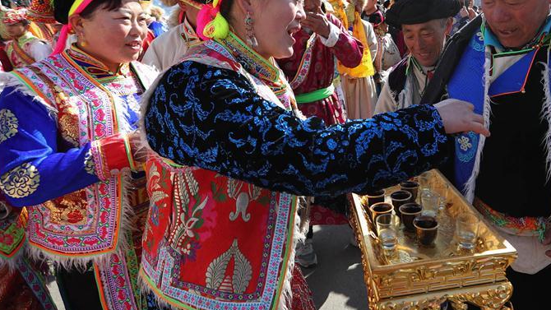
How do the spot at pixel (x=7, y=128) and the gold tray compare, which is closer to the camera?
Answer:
gold tray
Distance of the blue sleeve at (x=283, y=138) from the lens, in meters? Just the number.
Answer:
0.83
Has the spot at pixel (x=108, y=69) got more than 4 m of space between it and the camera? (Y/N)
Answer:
N
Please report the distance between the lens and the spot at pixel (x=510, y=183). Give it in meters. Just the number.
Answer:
1.45
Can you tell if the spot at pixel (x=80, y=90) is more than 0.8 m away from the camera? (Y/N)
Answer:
Y
